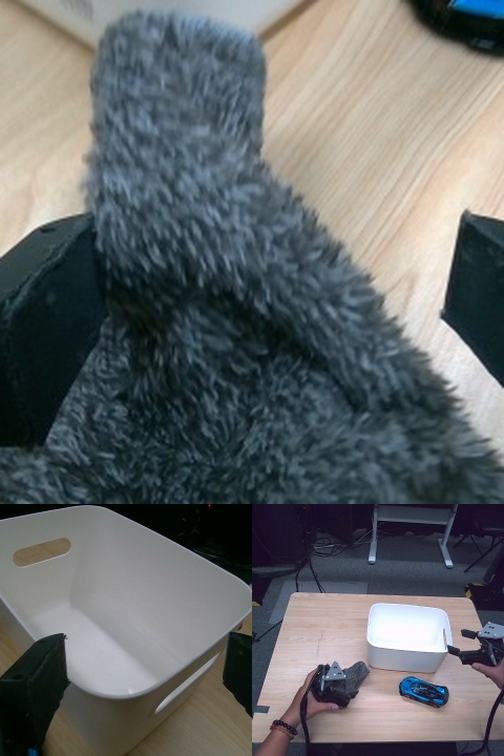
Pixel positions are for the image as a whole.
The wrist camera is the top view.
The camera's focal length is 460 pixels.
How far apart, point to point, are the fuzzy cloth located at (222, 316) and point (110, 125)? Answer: ~1.9 inches
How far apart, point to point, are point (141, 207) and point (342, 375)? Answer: ~2.0 inches
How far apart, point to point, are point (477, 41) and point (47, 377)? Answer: ~8.5 inches
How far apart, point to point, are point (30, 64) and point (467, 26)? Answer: ~7.5 inches
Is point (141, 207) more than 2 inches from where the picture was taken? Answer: yes
